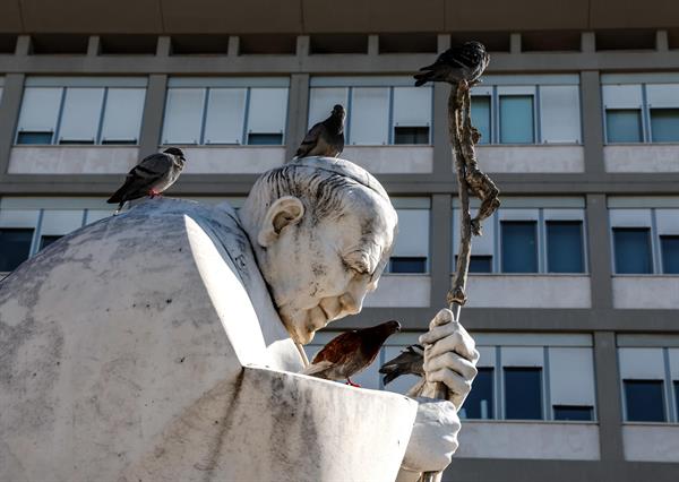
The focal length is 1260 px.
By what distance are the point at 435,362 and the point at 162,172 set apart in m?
3.93

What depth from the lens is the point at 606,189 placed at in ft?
79.5

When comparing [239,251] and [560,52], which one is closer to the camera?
[239,251]

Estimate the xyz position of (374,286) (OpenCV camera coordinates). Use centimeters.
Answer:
(10, 13, 347)

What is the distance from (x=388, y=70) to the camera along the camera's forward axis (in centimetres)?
2569

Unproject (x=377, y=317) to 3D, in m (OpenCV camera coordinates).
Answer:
(0.70, 1.40, 23.19)

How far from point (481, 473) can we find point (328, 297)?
62.4ft

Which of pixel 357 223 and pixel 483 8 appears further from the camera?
pixel 483 8

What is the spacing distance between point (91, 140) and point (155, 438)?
78.0ft

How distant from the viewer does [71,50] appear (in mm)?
26766

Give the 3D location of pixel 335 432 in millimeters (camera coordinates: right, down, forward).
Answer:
(-9, 414, 2725)

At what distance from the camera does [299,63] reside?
25.9 m

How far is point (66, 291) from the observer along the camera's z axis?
280 cm

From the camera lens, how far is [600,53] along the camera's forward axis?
2566 centimetres

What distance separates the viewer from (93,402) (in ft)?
8.66

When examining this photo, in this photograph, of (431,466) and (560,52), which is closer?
(431,466)

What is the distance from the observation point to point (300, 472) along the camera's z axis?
264 cm

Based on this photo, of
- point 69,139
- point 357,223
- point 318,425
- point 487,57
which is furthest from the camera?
point 69,139

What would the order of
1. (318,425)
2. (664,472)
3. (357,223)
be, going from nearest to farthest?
(318,425) < (357,223) < (664,472)

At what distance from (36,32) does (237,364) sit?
81.5 feet

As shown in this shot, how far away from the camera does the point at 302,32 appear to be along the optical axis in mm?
25969

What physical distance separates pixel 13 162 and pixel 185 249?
23.5 metres

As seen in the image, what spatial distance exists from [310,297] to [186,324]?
0.62 meters
